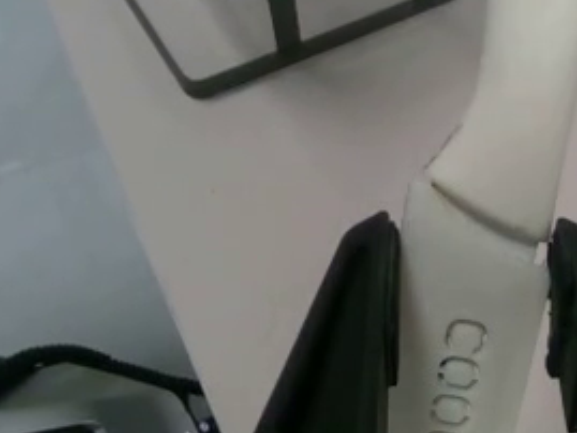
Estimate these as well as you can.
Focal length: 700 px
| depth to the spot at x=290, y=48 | 32.2cm. |
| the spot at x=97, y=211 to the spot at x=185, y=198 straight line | 89.5cm. |
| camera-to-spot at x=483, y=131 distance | 9.7cm. |
